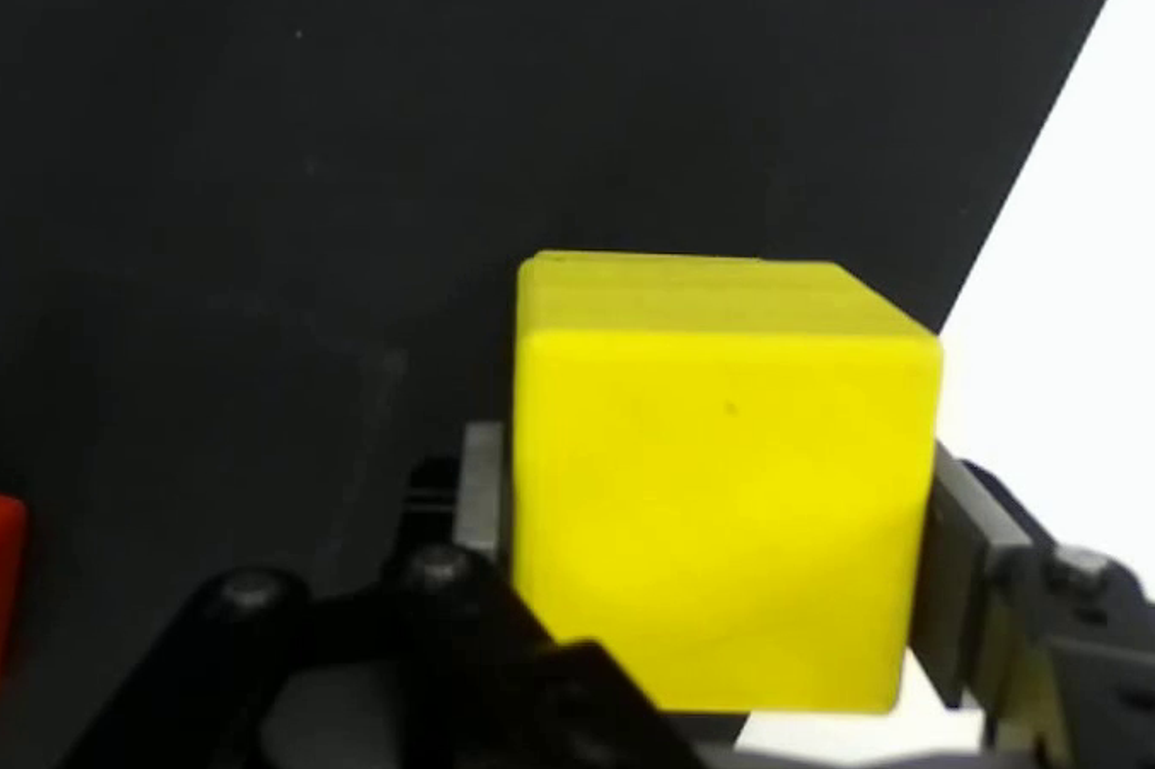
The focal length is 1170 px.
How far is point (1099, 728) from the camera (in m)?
0.091
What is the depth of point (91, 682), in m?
0.281
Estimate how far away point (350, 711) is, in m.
0.116
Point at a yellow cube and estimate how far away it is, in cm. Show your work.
Location: (725, 377)
Endpoints: (511, 475), (927, 494)
Size in the image = √((927 − 511)² + (494 − 475)²) = 416 px
Physical size ≈ 5.2 cm
Depth = focal length × physical size / size in the image = 1170 × 5.2 / 416 = 14.6 cm
